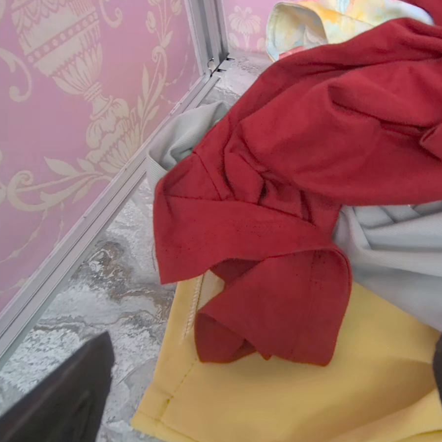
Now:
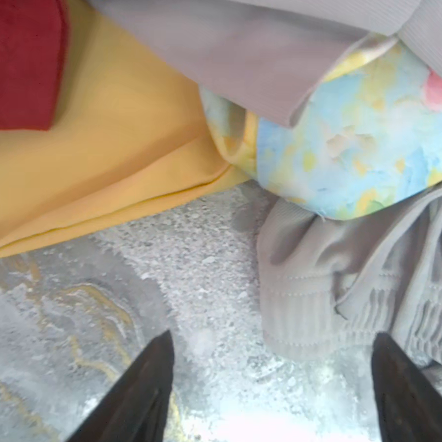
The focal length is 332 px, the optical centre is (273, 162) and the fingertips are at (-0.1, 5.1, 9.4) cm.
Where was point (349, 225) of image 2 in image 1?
out of view
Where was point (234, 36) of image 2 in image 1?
out of view
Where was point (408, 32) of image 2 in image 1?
out of view
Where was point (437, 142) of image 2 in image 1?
out of view
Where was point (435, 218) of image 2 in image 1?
out of view
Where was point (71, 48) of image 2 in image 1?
[345, 308]
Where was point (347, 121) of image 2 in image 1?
out of view
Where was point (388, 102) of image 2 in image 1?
out of view
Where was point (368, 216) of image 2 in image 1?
out of view
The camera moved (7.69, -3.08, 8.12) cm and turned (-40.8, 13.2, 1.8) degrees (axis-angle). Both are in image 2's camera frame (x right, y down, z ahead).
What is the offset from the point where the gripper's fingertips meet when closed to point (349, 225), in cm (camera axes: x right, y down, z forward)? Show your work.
Match in image 1: out of view, so can't triangulate
Depth by eye ≈ 14.9 cm
Right of the camera = (x - centre x) * depth / focal length = (349 - 273) * 14.9 / 332 = 3.4 cm
Down from the camera = (y - centre y) * depth / focal length = (225 - 162) * 14.9 / 332 = 2.8 cm
From the fingertips = (right, down, depth) - fingertips = (3.4, 2.8, 14.9) - (-0.1, 5.1, 9.4) = (3.5, -2.3, 5.5) cm
Between the fingers? no
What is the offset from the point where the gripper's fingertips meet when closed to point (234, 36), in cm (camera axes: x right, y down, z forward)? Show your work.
Match in image 1: out of view, so can't triangulate
Depth by eye ≈ 12.1 cm
Right of the camera ≈ -1.4 cm
Down from the camera ≈ -4.3 cm
From the fingertips = (right, down, depth) - fingertips = (-1.4, -4.3, 12.1) - (-0.1, 5.1, 9.4) = (-1.3, -9.4, 2.7) cm
Between the fingers? no
